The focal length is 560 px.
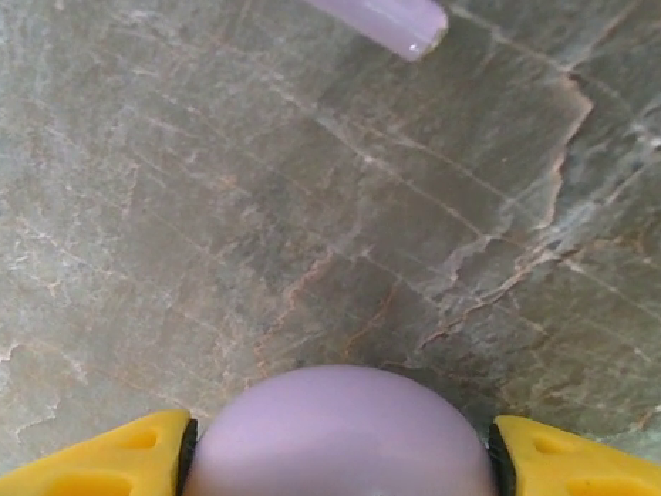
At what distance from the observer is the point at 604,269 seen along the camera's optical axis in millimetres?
67

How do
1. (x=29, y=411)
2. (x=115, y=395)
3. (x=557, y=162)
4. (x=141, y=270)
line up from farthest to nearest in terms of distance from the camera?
1. (x=29, y=411)
2. (x=115, y=395)
3. (x=141, y=270)
4. (x=557, y=162)

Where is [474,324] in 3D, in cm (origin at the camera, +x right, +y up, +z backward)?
(2.1, -1.1, -8.1)

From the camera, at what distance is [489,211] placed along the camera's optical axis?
0.068 metres

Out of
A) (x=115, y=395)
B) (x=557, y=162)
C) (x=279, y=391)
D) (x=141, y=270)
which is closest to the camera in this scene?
(x=557, y=162)

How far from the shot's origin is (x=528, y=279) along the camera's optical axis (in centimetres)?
7.2

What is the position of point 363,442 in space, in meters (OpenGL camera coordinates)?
(0.004, -0.026, -0.074)

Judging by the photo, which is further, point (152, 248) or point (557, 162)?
point (152, 248)

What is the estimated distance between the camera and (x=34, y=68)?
0.281 ft

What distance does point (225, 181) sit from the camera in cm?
8.4

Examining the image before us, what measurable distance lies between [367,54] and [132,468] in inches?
2.35

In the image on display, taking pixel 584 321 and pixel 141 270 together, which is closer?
pixel 584 321

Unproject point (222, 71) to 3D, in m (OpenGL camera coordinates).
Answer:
(-0.014, 0.023, -0.072)

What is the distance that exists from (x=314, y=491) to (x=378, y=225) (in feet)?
0.118

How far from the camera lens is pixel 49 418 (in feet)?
0.615

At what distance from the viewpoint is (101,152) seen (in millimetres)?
92

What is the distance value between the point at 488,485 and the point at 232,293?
0.052 metres

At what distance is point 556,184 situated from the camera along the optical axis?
62 mm

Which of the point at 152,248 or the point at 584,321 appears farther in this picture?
the point at 152,248

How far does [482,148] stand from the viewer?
63 millimetres

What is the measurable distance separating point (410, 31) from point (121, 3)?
0.041 meters

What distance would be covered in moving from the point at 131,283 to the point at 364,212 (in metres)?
0.059

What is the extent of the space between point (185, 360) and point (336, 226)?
0.061m
